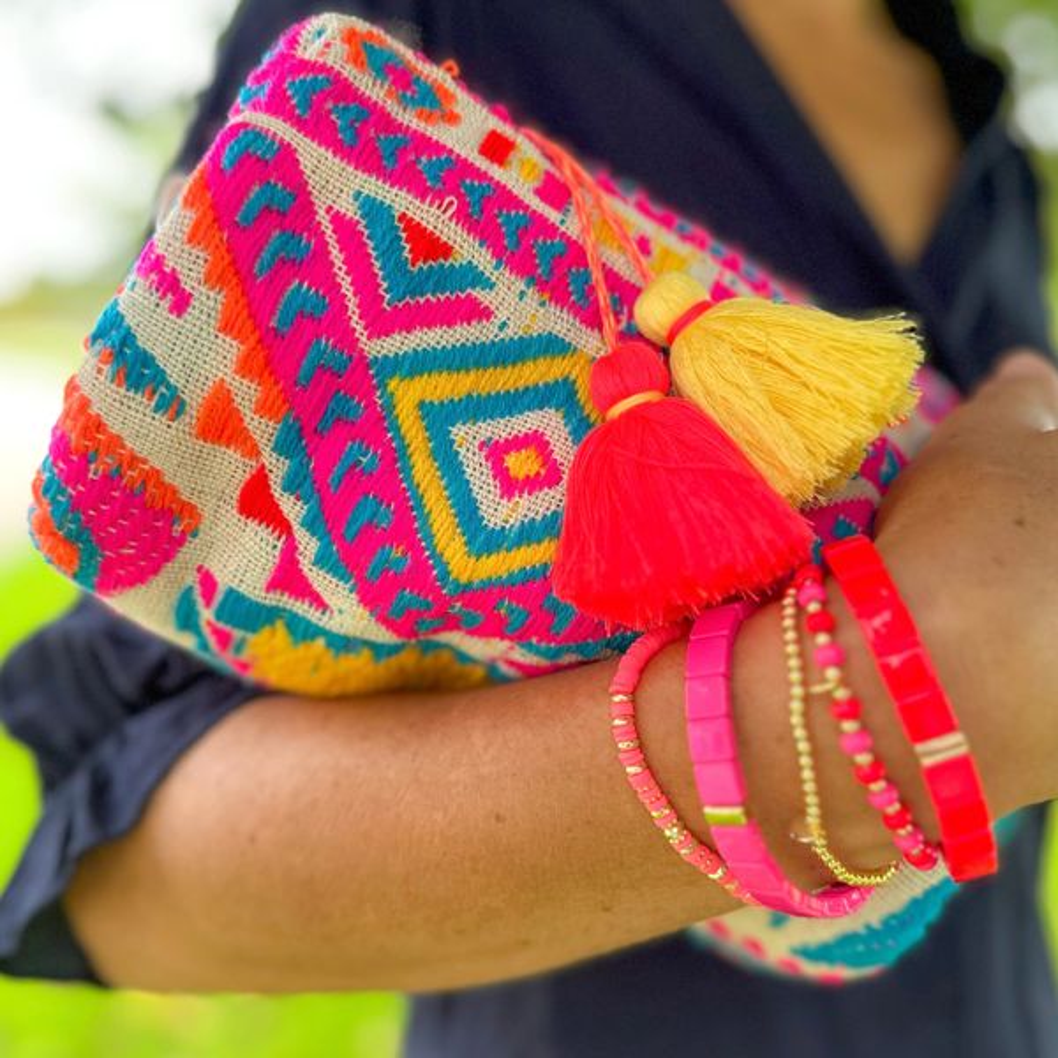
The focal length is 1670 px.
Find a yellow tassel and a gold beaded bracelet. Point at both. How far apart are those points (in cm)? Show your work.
Yellow tassel: pixel (787, 378), depth ≈ 32.3 cm
Gold beaded bracelet: pixel (808, 759), depth ≈ 29.5 cm
Difference in the image plane ≈ 7.0 cm
Depth difference = 32.3 - 29.5 = 2.8 cm
Distance = √(difference in the image plane² + depth difference²) = √(7.0² + 2.8²) = 7.5 cm
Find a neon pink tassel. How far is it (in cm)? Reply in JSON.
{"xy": [665, 505], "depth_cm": 31.1}
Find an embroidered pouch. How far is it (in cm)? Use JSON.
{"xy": [355, 388], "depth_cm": 33.1}
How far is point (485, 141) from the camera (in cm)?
34.7
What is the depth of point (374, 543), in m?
0.338
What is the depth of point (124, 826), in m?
0.394
